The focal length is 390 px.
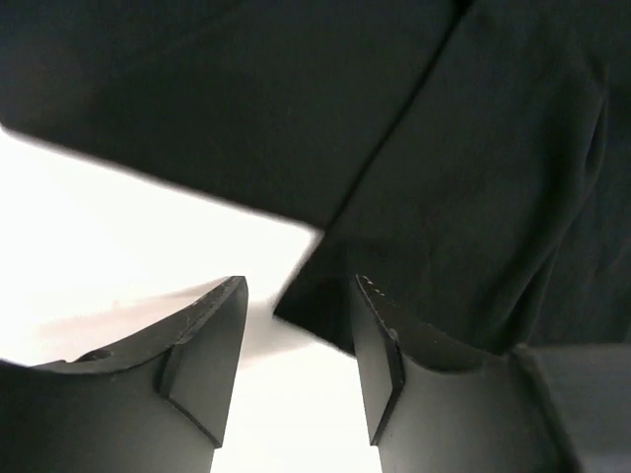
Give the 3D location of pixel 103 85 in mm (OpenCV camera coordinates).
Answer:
(-73, -56, 136)

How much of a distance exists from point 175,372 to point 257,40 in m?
0.124

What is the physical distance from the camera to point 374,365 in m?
0.100

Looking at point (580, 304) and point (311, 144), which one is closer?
point (311, 144)

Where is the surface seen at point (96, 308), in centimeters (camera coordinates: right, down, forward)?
(-8.0, 2.5, 14.4)

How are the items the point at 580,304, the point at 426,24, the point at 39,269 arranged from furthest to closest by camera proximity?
the point at 580,304 → the point at 426,24 → the point at 39,269

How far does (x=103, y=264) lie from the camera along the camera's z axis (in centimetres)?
14.3

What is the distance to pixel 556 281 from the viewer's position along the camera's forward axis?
192 millimetres

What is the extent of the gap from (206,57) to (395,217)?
0.324 feet

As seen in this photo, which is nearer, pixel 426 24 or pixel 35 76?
pixel 35 76

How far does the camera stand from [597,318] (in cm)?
20.1

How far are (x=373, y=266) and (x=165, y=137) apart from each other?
9.9cm

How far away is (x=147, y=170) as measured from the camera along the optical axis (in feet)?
0.468

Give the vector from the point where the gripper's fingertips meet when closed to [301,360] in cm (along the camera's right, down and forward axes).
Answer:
(0.2, 3.4, 1.6)

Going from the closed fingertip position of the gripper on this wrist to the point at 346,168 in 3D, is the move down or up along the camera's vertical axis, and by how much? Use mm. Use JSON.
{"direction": "up", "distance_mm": 47}

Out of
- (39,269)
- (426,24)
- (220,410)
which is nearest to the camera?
(220,410)

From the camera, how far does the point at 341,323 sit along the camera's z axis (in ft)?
0.546

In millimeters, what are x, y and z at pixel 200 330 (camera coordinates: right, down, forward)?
(-26, 22, 93)

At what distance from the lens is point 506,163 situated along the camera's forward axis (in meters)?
0.177

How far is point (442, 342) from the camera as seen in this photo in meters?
0.081

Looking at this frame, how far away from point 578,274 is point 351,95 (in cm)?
14.8

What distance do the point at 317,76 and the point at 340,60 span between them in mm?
12

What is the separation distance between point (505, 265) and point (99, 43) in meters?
0.192

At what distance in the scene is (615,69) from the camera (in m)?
0.180

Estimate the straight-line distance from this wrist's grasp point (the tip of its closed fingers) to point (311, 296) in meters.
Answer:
0.014

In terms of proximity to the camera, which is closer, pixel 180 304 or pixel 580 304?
pixel 180 304

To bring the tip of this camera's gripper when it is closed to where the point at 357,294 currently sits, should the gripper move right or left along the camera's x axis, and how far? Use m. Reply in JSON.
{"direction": "right", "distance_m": 0.021}
